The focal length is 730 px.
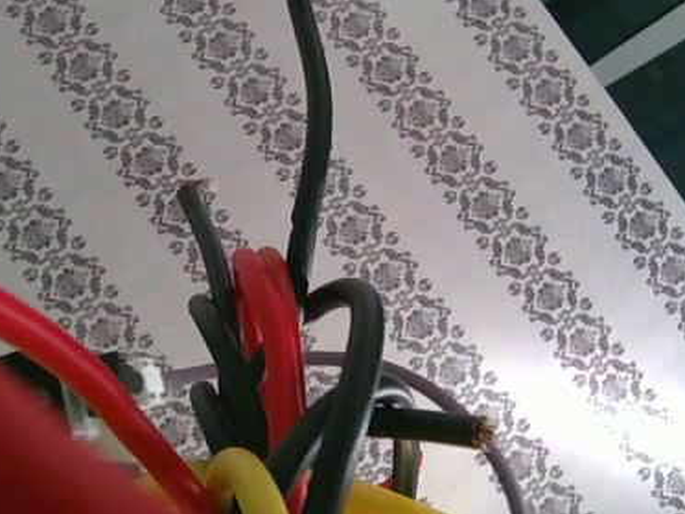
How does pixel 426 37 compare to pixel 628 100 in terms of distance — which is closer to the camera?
pixel 426 37

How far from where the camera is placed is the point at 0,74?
69.6 centimetres

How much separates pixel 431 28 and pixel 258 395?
76.0 cm

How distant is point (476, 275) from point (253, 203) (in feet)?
0.810

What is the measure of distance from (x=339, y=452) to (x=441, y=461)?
2.355 ft

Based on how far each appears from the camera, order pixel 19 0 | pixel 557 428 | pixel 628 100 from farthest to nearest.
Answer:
pixel 628 100 → pixel 557 428 → pixel 19 0

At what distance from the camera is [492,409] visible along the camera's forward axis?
2.557 ft

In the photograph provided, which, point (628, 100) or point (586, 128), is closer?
point (586, 128)

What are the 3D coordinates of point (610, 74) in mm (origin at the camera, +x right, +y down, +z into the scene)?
(840, -578, 2385)

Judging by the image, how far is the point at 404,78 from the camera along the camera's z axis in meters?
0.789

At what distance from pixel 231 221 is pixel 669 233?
1.576ft

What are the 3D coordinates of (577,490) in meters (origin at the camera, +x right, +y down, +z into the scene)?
(0.242, 0.243, 0.793)

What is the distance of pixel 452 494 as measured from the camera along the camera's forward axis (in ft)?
2.505

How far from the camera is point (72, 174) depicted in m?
0.704

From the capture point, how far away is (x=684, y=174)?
2.702 metres

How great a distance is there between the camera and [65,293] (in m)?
0.693

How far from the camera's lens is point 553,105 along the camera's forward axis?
822 millimetres

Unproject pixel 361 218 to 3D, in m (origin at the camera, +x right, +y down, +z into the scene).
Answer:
(0.019, -0.041, 0.766)

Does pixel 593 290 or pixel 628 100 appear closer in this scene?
pixel 593 290

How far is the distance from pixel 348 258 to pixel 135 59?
30.3 centimetres

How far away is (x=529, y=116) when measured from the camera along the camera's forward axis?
0.814 metres

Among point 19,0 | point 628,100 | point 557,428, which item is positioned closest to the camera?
point 19,0

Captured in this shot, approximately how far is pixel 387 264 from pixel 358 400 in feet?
2.267
